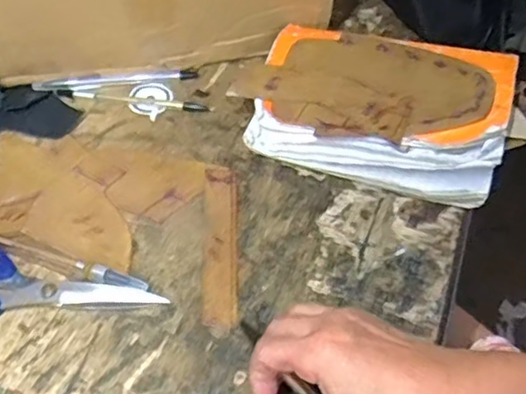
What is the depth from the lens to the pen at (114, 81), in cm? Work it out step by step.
Edge pixels: (31, 86), (198, 73)
True span parallel to the image plane ≈ 15.3 cm
Apparent span = √((198 - 31)² + (86 - 73)²) = 168 px
Focal length ≈ 620 px
Depth = focal length · true span / apparent span = 620 · 15.3 / 168 = 56.5 cm
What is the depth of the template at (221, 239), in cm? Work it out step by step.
Edge pixels: (219, 166), (219, 332)
True span parallel to the image plane ≈ 12.3 cm
Apparent span = 332 - 166 = 166 px
Depth = focal length · true span / apparent span = 620 · 12.3 / 166 = 45.9 cm
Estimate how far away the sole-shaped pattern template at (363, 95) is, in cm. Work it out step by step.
Edge pixels: (237, 76), (493, 98)
True span parallel to the image plane ≈ 20.6 cm
Apparent span = √((493 - 237)² + (98 - 76)²) = 257 px
Depth = focal length · true span / apparent span = 620 · 20.6 / 257 = 49.7 cm
